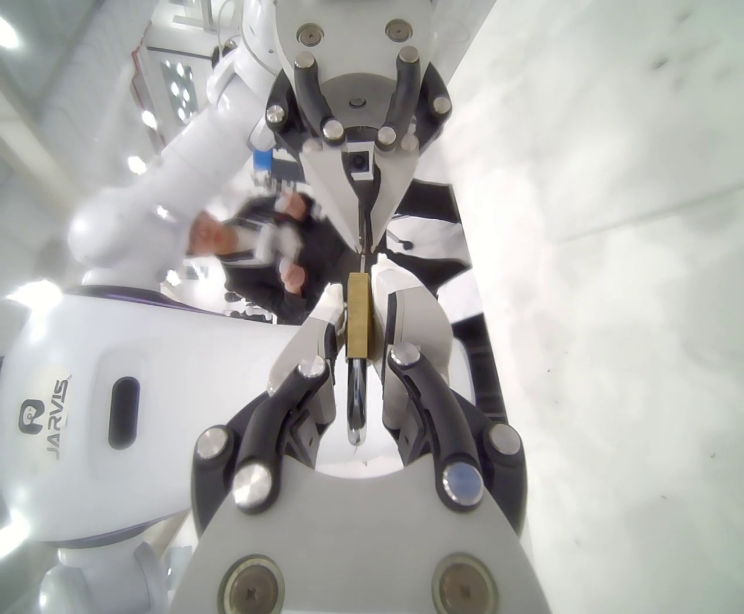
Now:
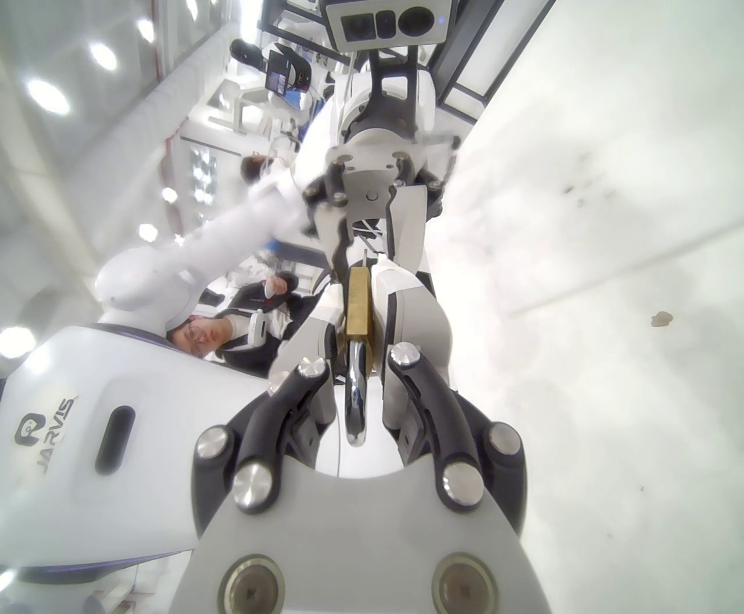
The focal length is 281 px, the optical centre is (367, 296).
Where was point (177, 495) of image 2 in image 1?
hidden
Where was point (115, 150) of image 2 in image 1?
[82, 77]
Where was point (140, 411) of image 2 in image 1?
[144, 381]
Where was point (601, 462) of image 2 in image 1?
[666, 423]
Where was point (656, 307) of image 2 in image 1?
out of view
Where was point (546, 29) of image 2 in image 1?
out of view
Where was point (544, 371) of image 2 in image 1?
[603, 313]
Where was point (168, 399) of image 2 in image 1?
[172, 362]
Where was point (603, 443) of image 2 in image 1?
[671, 403]
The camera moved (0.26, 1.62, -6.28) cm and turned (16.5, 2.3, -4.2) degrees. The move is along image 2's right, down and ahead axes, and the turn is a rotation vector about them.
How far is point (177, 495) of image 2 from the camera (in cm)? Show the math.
Match in image 1: hidden, so can't triangulate
Depth by eye ≈ 29.0 cm
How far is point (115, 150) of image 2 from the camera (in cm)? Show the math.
Match in image 1: (82, 77)
Lens distortion: too large to triangulate
Depth by eye ≈ 367.7 cm
